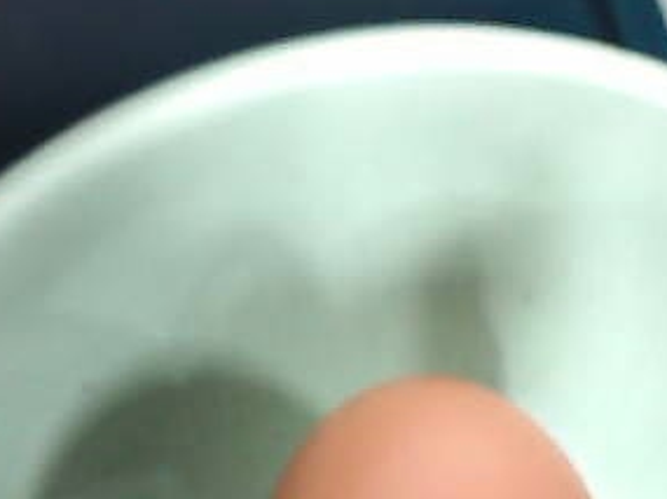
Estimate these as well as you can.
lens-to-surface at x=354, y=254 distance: 13 cm
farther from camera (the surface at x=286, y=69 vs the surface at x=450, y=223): the surface at x=450, y=223
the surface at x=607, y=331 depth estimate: 15 cm
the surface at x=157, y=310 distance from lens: 12 cm
